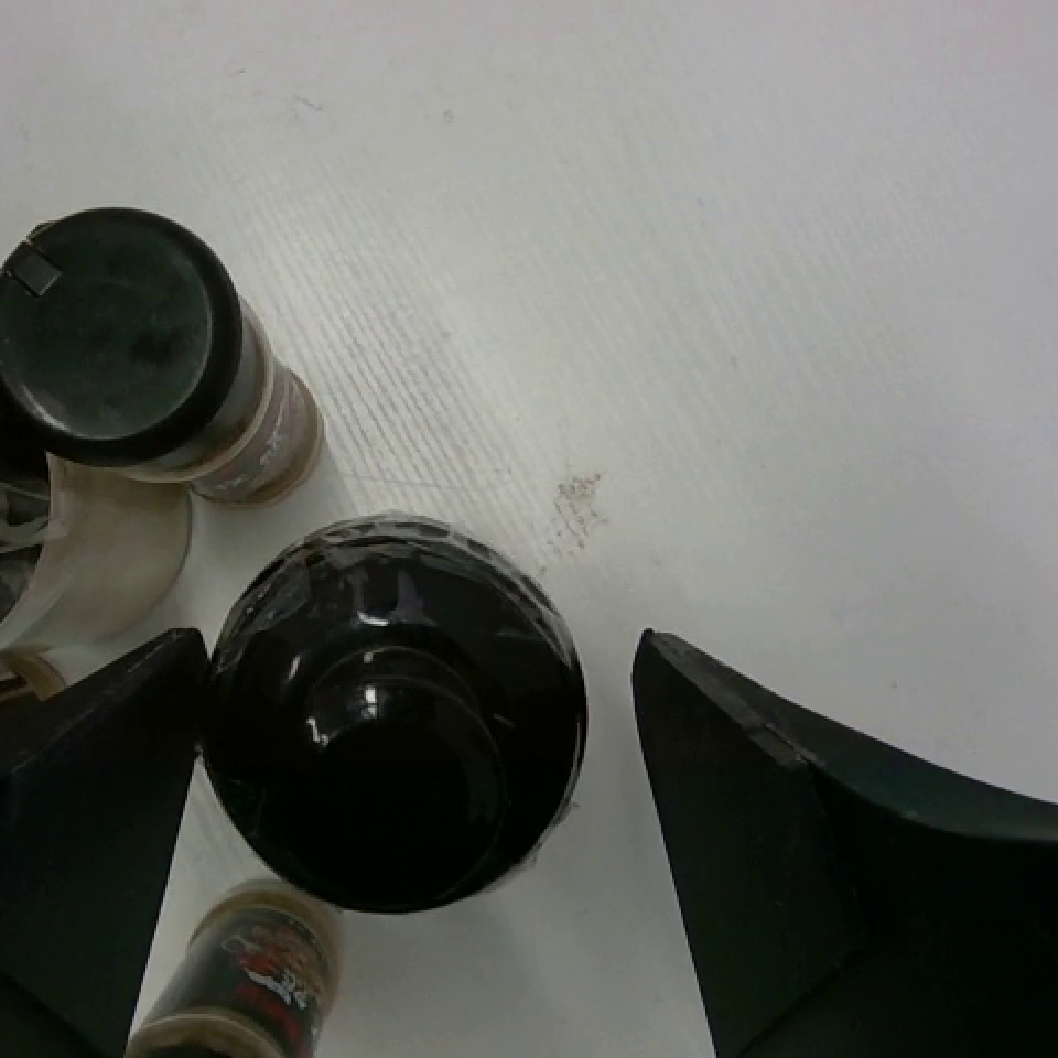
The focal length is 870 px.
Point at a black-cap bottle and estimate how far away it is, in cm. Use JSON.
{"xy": [400, 739], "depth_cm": 9.4}
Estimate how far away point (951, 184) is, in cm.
23.5
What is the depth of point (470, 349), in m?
0.23
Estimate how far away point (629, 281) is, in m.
0.23
